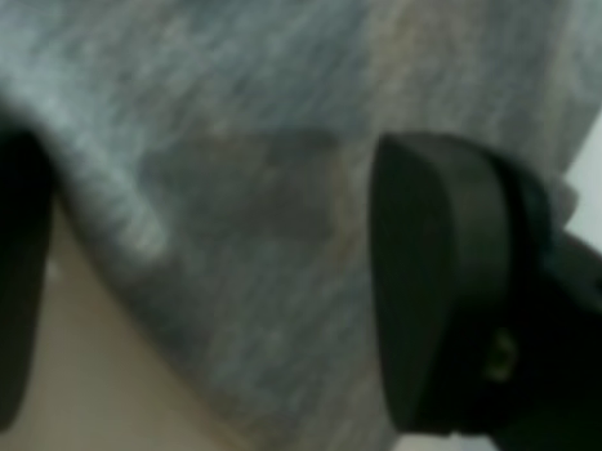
**Question:** What distance is the spot at pixel 165,22 from the camera at?
**Answer:** 110 millimetres

**Question:** I'd like the distance from the camera to the spot at pixel 362,410.
**Answer:** 126 millimetres

**Question:** What's the range from the camera to the spot at pixel 263,63?
**Answer:** 116 millimetres

**Question:** What's the range from the camera to the spot at pixel 152,70?
**Answer:** 109 millimetres

**Question:** depth of the spot at pixel 337,365
**Answer:** 124 millimetres

**Question:** Compute the norm of the vector from the spot at pixel 38,434 to the spot at pixel 362,410.
**Answer:** 56 millimetres

